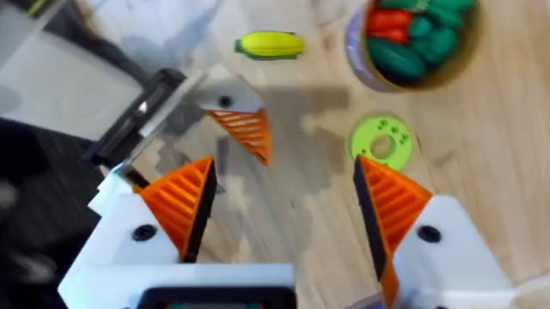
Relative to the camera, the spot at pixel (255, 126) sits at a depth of 28 cm.
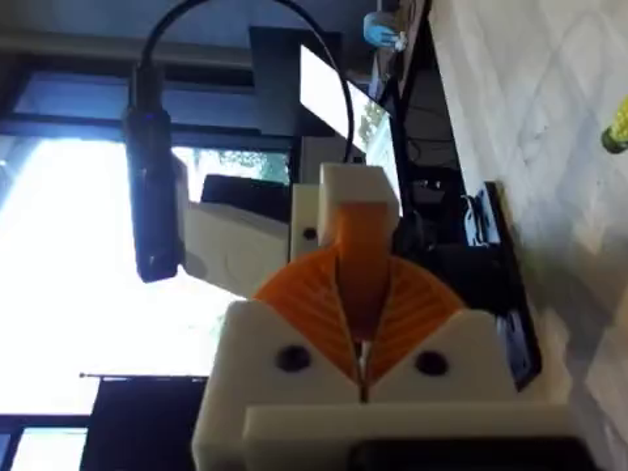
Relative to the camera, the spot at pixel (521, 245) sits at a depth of 41 cm.
